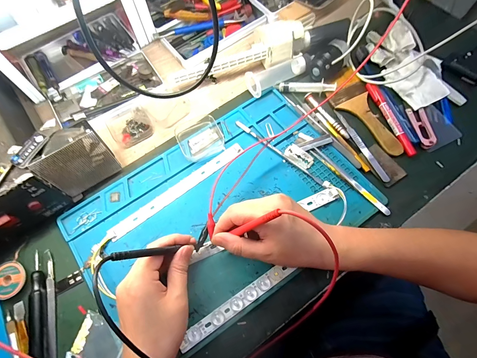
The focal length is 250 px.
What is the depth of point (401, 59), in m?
0.384
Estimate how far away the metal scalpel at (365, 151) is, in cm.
36.0
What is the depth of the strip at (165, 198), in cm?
35.2
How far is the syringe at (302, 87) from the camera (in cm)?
38.9
